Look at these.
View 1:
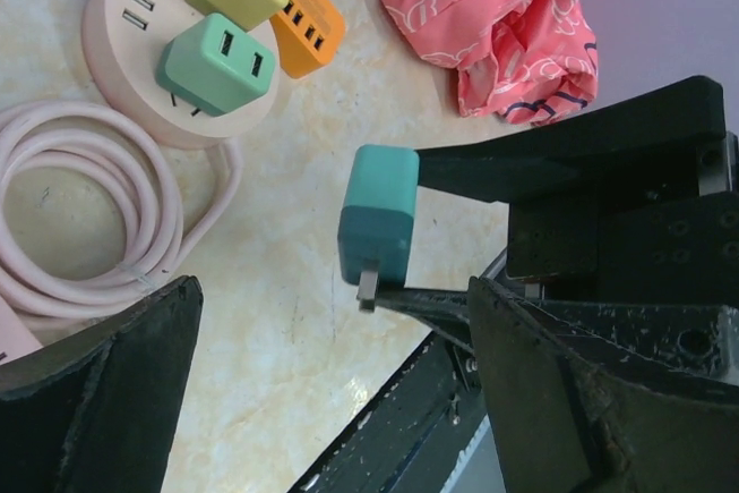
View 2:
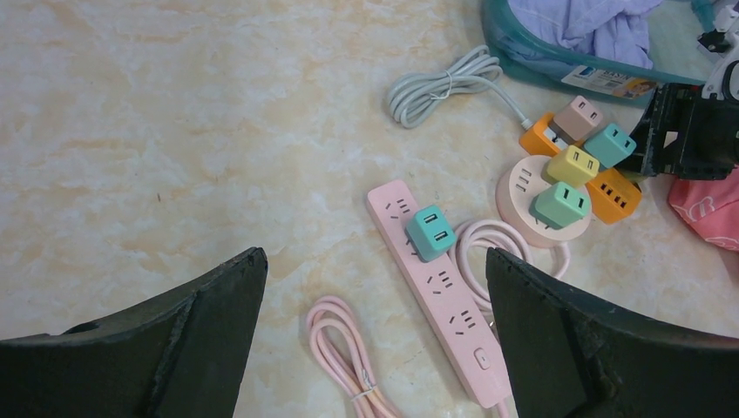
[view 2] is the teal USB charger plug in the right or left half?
right
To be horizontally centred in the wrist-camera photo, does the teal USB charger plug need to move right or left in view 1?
right
